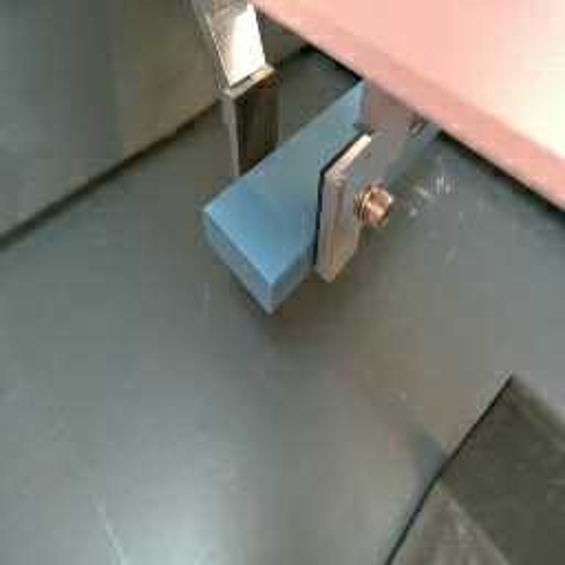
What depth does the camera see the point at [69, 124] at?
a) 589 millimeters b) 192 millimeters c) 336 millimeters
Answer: b)
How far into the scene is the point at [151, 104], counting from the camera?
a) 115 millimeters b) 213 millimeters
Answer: b)
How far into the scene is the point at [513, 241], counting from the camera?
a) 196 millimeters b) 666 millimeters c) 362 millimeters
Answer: a)
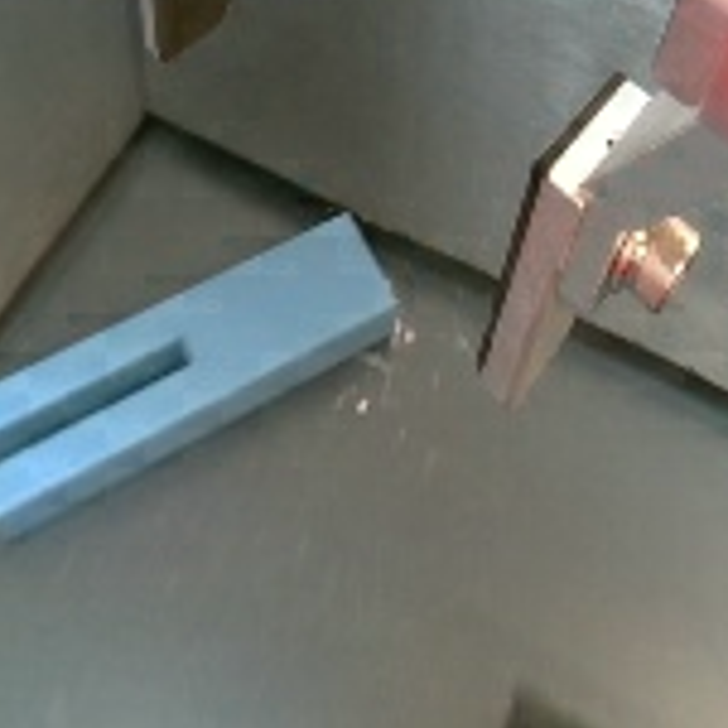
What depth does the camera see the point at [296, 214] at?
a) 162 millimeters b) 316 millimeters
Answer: b)
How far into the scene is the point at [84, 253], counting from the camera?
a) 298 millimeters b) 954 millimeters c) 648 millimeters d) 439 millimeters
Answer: a)
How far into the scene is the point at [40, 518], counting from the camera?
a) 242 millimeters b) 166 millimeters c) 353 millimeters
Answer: a)
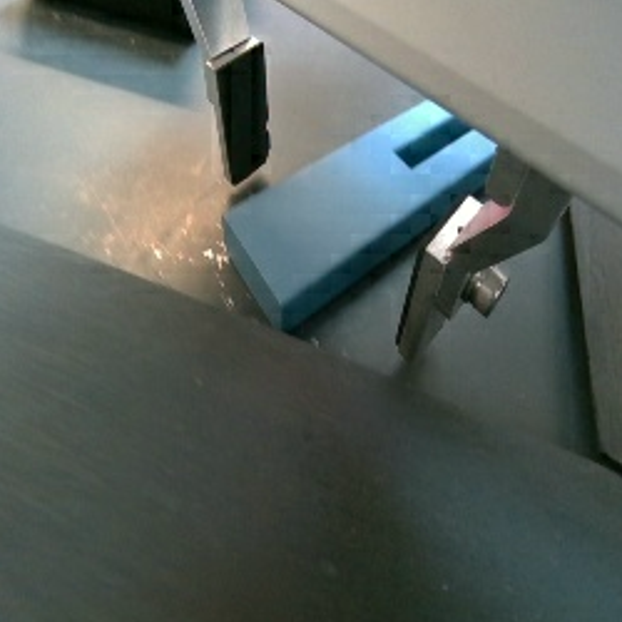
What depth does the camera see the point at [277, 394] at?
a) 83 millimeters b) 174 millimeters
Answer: a)
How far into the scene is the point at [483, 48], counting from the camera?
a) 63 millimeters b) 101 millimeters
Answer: a)
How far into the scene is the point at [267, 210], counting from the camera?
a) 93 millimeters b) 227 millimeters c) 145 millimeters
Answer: c)
